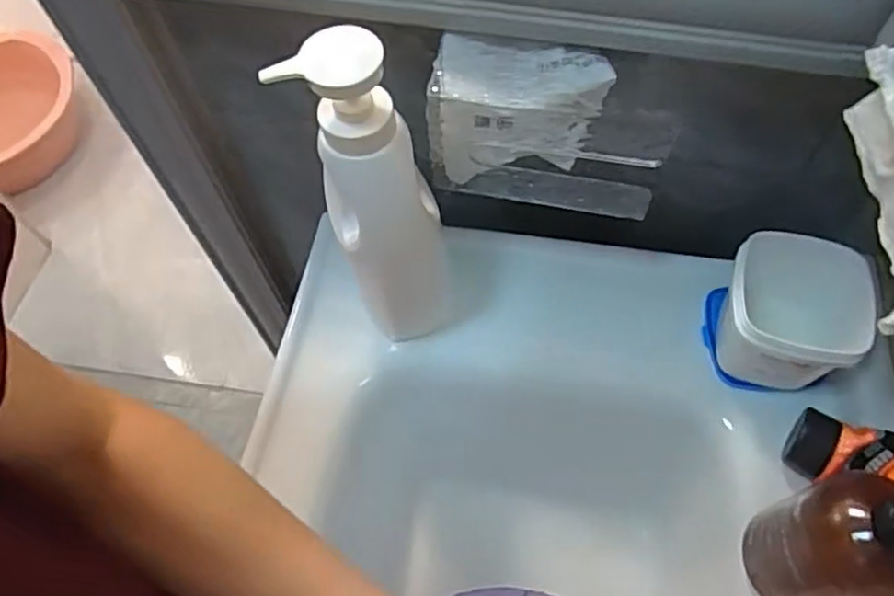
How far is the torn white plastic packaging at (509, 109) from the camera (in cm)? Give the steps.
Edge pixels: (428, 82), (615, 82)
Real size ~ 13.6 cm
Apparent size = 615 - 428 = 187 px
Focal length ~ 680 px
Distance = focal length * real size / apparent size = 680 * 13.6 / 187 = 49.5 cm
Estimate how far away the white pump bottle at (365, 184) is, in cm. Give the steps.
Edge pixels: (307, 37), (445, 324)
Real size ~ 21.9 cm
Apparent size = sqrt((445 - 307)**2 + (324 - 37)**2) = 318 px
Distance = focal length * real size / apparent size = 680 * 21.9 / 318 = 46.8 cm
